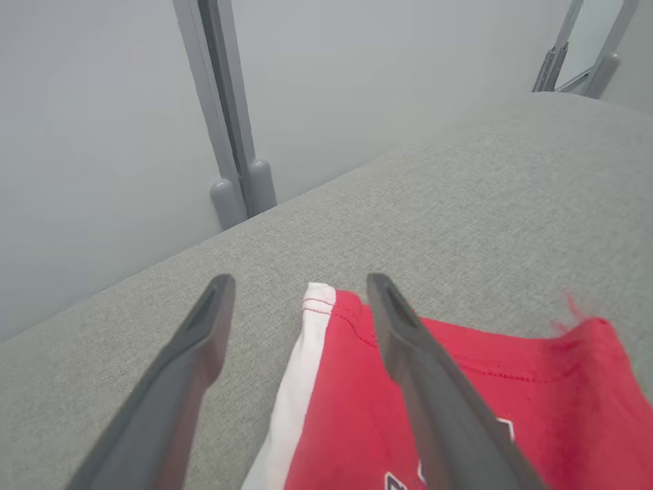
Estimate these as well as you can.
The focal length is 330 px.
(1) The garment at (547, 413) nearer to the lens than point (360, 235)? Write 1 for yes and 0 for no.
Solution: 1
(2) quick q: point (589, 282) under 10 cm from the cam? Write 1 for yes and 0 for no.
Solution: 0
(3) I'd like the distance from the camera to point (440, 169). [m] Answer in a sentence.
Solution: In camera coordinates, point (440, 169) has a depth of 0.302 m.
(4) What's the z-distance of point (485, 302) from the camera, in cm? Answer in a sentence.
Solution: The distance between the lens and point (485, 302) is 18.8 cm.
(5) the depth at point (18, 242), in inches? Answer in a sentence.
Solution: Looking through the camera, point (18, 242) is about 14.3 in away.
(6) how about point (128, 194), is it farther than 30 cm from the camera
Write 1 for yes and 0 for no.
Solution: 1
